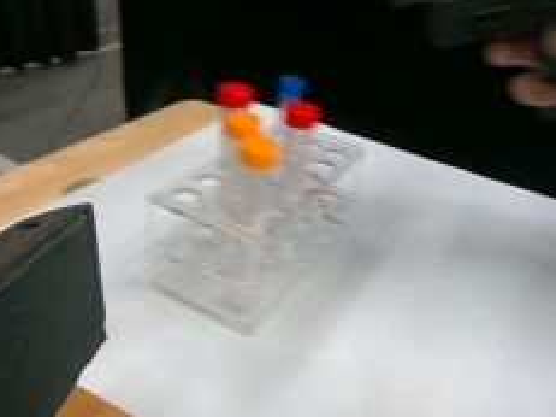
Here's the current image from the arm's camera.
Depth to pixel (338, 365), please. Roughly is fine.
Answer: 32 centimeters
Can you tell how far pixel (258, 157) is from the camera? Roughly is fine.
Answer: 28 centimeters
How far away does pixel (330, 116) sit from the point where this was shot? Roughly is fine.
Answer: 121 centimeters
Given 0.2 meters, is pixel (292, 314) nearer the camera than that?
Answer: no
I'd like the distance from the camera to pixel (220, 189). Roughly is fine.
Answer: 34 centimeters
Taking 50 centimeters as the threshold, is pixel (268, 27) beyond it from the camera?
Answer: yes
